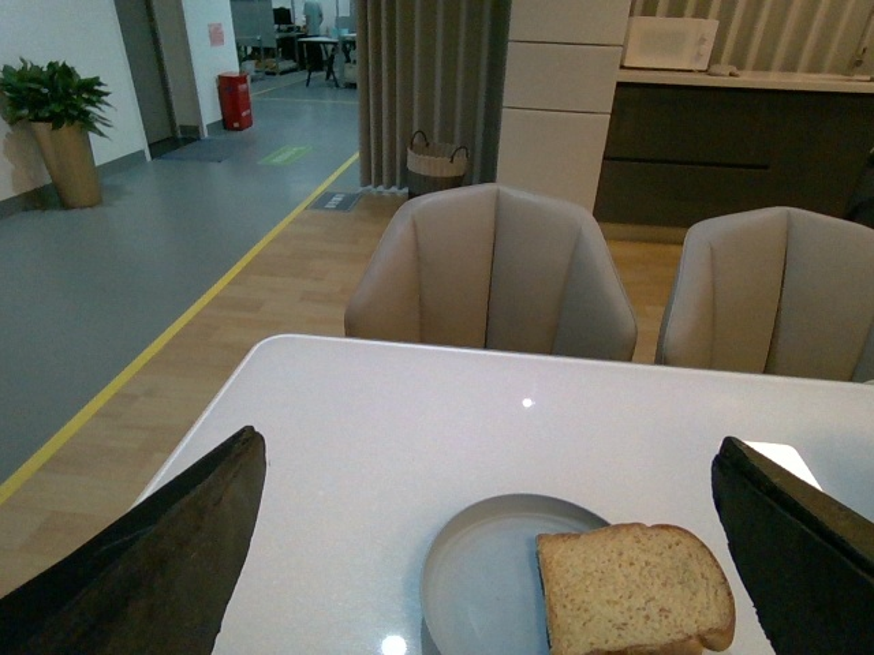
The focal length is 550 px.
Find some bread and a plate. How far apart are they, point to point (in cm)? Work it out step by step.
Bread: pixel (630, 587), depth ≈ 41.8 cm
Plate: pixel (484, 607), depth ≈ 44.2 cm
Gap across the image ≈ 11.4 cm
Depth gap = 44.2 - 41.8 = 2.4 cm
Straight-line distance = √(gap across the image² + depth gap²) = √(11.4² + 2.4²) = 11.6 cm
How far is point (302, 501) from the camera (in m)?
0.56
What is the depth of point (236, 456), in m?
0.09
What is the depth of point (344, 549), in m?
0.50
